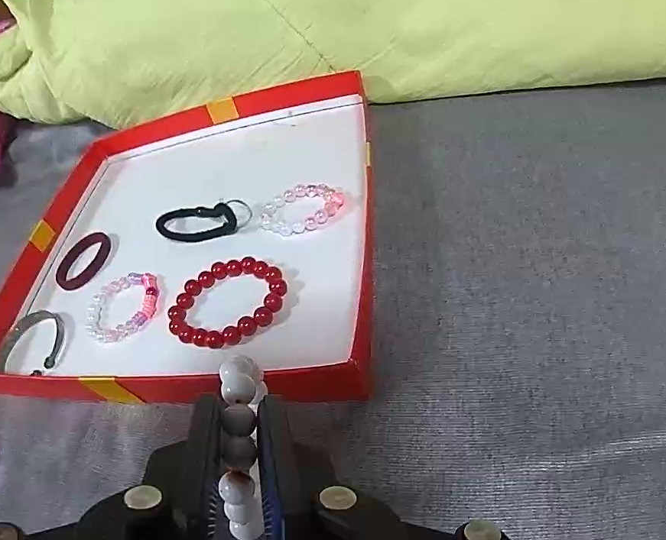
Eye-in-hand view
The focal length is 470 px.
How far back is the point at <254, 257> relative to the point at <568, 337>, as seen by the camera?
=> 0.075 m
how far away is the point at <453, 143> from the camera in this shot
=> 0.312 m
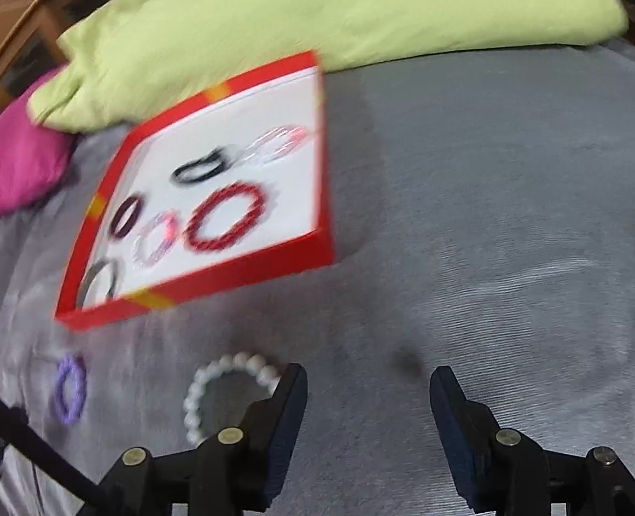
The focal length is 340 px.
How far back is the point at <394, 219> relative to the point at <597, 348>, as seen by the camera?
=> 0.079 m
how far away is the point at <539, 148> from the camera in this shot
=> 0.192 m
